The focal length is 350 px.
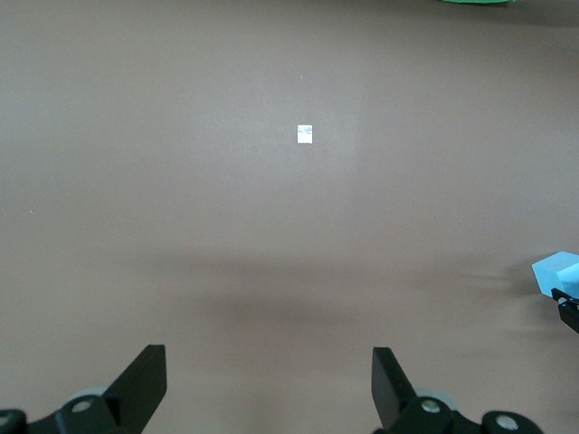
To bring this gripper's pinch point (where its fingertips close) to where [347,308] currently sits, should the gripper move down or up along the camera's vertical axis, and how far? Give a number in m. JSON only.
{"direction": "down", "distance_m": 0.095}

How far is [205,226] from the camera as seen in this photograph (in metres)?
0.599

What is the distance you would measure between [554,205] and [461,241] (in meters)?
0.177

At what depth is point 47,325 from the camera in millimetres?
610

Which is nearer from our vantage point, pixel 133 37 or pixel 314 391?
pixel 133 37

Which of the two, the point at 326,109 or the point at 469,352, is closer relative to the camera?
the point at 326,109

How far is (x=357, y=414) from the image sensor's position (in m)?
0.653

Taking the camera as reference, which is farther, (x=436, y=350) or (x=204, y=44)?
(x=436, y=350)

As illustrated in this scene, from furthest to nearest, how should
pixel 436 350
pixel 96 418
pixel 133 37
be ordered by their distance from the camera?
pixel 436 350 → pixel 133 37 → pixel 96 418

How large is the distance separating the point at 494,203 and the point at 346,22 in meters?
0.400

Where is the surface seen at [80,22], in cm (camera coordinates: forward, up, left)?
(55.1, 31.6, 33.5)

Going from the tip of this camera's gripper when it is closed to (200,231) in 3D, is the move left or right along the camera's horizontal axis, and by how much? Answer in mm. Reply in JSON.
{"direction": "left", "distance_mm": 147}

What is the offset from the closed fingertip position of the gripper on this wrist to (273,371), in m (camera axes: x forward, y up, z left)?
(0.472, -0.211, 0.024)

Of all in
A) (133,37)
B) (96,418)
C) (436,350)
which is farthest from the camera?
(436,350)

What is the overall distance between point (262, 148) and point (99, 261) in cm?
34.1

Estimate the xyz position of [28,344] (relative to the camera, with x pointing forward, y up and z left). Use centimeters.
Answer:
(61.3, -21.9, 46.6)

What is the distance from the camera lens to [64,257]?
1.958 ft

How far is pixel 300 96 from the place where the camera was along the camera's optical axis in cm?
57.8

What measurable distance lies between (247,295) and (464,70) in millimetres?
531

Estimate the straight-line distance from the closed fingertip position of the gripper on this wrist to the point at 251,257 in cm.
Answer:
44.8

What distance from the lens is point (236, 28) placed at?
0.561m

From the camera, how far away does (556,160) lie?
0.607 meters

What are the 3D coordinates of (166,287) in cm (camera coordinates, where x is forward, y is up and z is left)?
(61.0, -11.7, 21.9)

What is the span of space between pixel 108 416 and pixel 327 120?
54.6 centimetres

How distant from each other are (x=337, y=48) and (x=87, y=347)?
26.50 inches

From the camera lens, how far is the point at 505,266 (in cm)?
62.8

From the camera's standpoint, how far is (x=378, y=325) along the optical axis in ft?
2.077
